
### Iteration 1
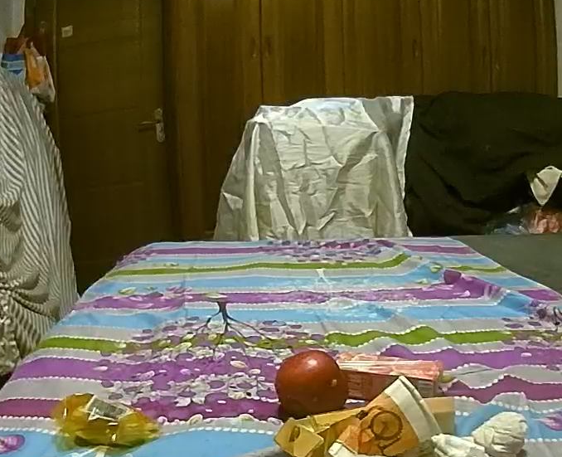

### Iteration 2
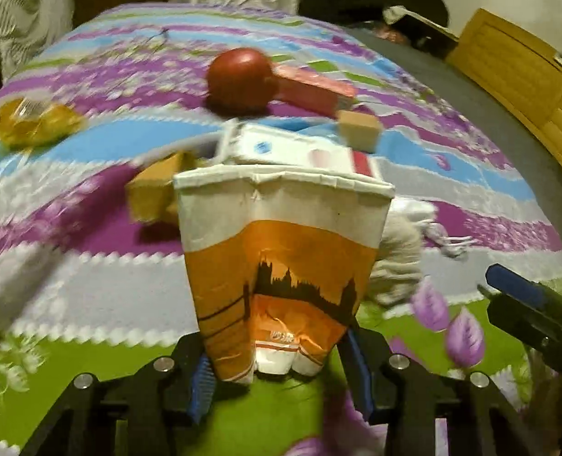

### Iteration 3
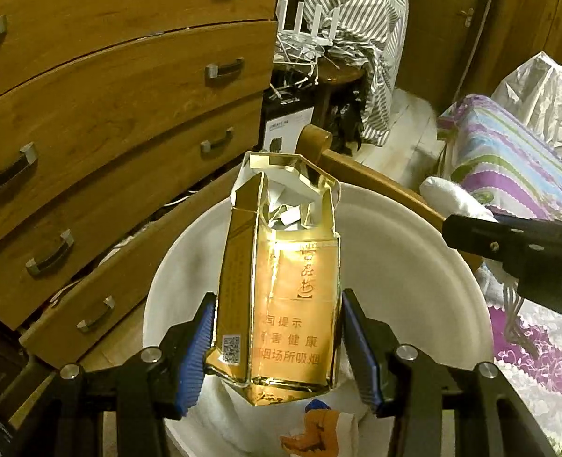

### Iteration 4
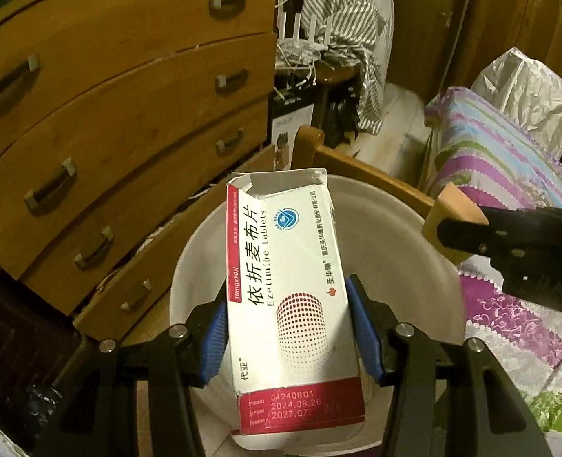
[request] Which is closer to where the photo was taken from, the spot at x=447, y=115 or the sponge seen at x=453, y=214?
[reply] the sponge seen at x=453, y=214
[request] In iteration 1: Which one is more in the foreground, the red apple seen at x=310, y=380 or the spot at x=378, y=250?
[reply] the red apple seen at x=310, y=380
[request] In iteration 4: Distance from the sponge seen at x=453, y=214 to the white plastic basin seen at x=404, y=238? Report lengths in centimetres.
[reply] 11.5 cm
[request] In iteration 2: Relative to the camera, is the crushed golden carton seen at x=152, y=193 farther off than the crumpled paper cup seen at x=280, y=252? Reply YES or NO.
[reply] YES
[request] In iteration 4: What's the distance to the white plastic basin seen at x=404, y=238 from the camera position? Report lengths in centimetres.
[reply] 23.1 cm
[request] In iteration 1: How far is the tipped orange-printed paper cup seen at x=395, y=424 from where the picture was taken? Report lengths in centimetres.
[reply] 35.0 cm
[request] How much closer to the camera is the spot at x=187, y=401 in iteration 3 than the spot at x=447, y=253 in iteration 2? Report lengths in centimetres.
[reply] 13.2 cm
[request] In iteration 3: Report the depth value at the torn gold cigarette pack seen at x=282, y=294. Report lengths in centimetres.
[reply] 9.8 cm
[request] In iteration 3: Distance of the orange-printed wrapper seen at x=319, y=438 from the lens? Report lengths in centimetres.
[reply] 20.2 cm
